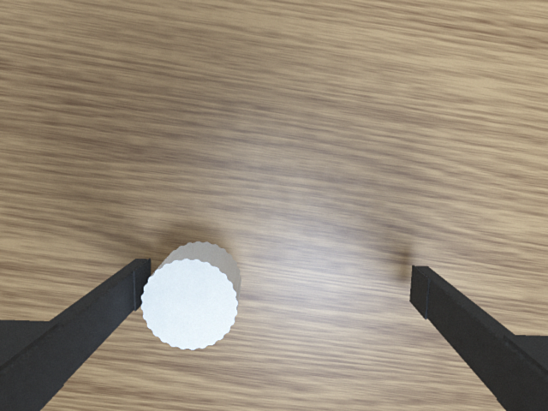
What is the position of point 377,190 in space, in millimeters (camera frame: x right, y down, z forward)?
(42, -6, 152)

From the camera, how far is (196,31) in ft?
0.46

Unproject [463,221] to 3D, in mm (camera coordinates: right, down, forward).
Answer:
(79, 7, 155)

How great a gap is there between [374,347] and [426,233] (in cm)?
5.5

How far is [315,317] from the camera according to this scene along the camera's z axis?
0.16 metres

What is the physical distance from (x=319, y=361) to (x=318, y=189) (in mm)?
76

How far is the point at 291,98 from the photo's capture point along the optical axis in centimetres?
14.6

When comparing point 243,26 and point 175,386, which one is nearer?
point 243,26

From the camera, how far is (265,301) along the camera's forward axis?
0.16 metres

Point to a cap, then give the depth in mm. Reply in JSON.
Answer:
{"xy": [193, 296], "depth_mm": 132}

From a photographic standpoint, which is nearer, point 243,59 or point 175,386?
point 243,59

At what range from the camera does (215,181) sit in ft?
0.49

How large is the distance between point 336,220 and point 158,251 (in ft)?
0.24

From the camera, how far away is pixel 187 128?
0.480 feet

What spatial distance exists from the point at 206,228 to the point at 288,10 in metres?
0.09

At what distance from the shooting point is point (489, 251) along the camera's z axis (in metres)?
0.16

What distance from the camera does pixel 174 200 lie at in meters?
0.15
